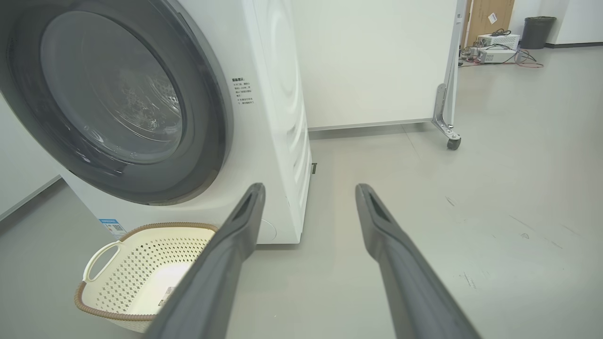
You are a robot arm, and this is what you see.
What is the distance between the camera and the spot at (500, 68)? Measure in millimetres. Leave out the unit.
2009
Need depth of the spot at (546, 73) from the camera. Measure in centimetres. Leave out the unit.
172
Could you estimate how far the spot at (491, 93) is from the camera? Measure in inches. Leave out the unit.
59
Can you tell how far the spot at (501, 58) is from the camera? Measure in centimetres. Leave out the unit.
217
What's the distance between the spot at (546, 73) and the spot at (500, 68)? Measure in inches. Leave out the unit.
14
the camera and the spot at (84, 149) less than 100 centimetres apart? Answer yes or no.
yes
